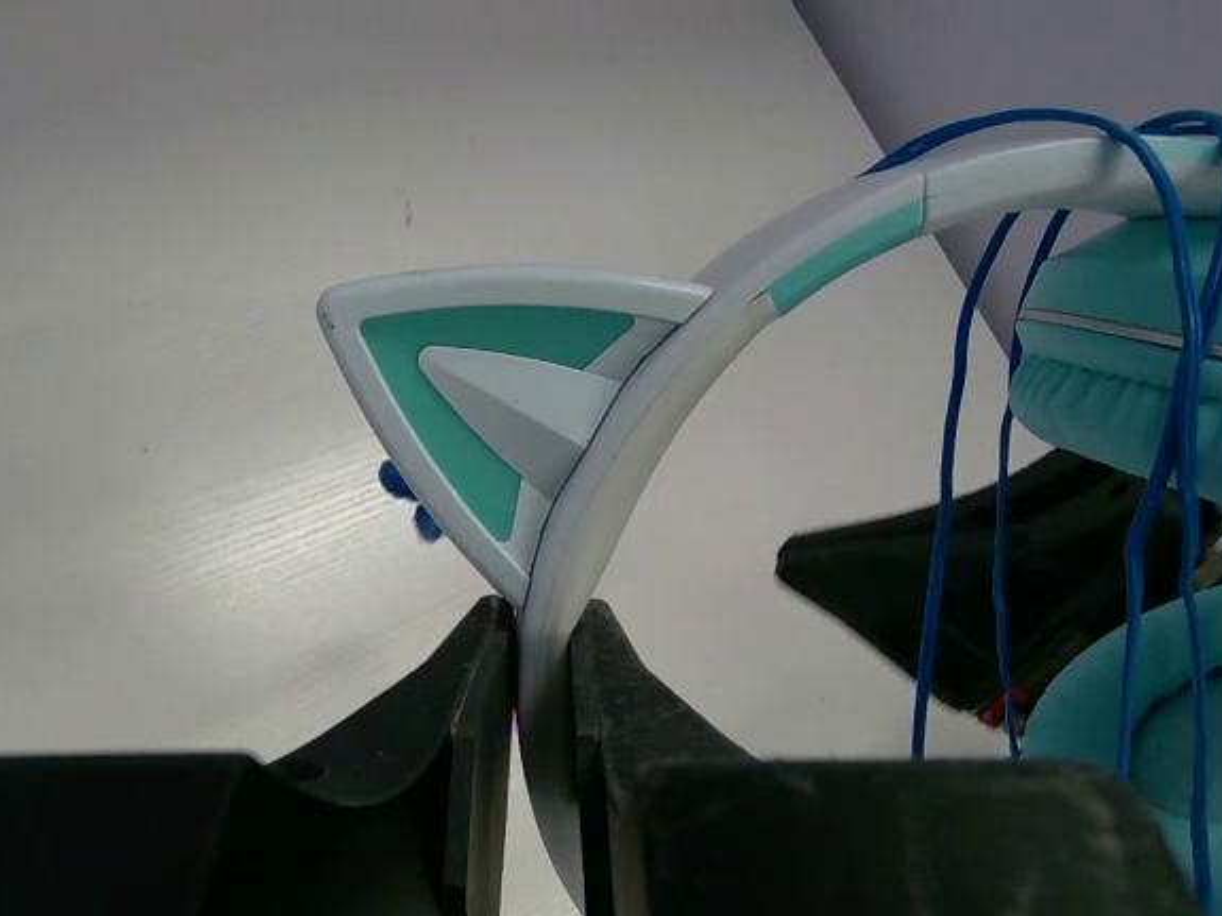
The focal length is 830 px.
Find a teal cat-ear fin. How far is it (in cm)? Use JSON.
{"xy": [487, 372], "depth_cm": 11.3}
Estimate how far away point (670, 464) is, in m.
0.544
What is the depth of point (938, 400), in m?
0.667
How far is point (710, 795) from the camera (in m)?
0.033
